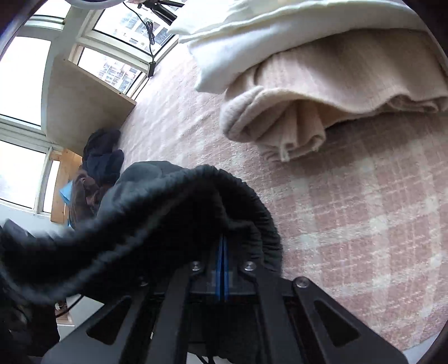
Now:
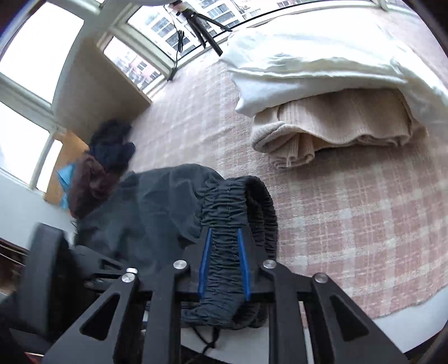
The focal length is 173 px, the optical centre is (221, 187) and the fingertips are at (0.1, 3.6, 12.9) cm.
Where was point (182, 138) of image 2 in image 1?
[162, 136]
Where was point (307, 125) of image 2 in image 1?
[304, 86]
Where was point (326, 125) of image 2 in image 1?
[337, 85]
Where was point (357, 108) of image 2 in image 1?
[377, 57]
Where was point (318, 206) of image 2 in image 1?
[338, 216]
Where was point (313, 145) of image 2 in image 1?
[321, 119]
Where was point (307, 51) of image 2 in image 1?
out of view
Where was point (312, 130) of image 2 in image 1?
[315, 92]
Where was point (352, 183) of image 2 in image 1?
[386, 175]
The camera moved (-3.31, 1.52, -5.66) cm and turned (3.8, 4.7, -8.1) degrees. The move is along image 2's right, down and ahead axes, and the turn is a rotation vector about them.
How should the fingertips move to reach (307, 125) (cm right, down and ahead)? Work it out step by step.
Match in image 1: (304, 86)
Lens distortion: large, but it has little effect on this depth
Corrected for the turn = (304, 86) rotated by (-3.8, -4.7, 8.1) degrees = (296, 115)
Disparity in x = 296 - 307 = -11 px
Pixels from centre = 296 - 221 = 75 px
Depth = (focal length · move right - pixels from centre · move ahead) / disparity = (173 · (-3.31) - 75 · (-5.66)) / (-11) = (-572.63 - (-424.5)) / (-11) = -148.13 / (-11) = 13.5 cm
Right of the camera ≈ 7.7 cm
Down from the camera ≈ -5.6 cm
Offset = (right, down, depth) - fingertips = (7.7, -5.6, 13.5) - (0.1, 3.6, 12.9) = (7.6, -9.2, 0.6) cm
If I closed now, would that point be between the fingertips? no
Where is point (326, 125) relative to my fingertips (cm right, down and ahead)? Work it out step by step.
Match in image 1: (337, 85)
Lens distortion: too large to triangulate
Depth ≈ 13.6 cm
Right of the camera ≈ 10.1 cm
Down from the camera ≈ -5.9 cm
Offset = (right, down, depth) - fingertips = (10.1, -5.9, 13.6) - (0.1, 3.6, 12.9) = (10.0, -9.5, 0.7) cm
If I closed now, would that point be between the fingertips? no
